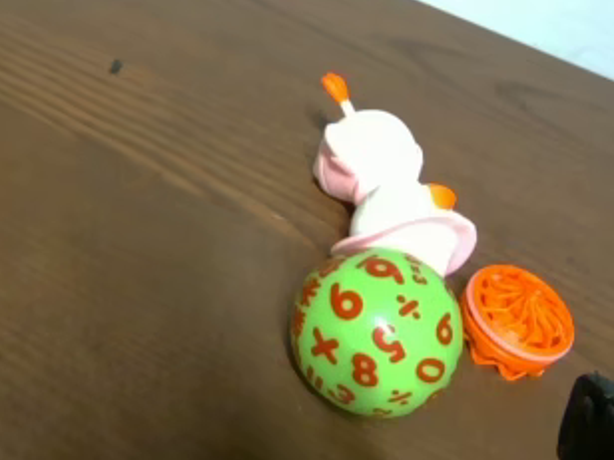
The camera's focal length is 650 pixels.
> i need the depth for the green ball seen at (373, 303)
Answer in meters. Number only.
0.229
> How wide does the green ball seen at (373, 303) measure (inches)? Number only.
2.4
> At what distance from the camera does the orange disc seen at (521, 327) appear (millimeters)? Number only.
291
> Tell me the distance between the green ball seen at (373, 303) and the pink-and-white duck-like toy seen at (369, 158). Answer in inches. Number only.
4.5
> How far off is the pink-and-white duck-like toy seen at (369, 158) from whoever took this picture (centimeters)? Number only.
32.8
